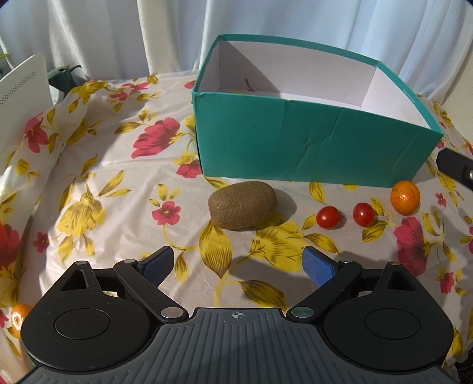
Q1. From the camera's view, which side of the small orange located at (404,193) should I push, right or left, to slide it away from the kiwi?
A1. left

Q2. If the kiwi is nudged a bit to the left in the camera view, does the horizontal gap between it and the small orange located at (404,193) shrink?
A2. no

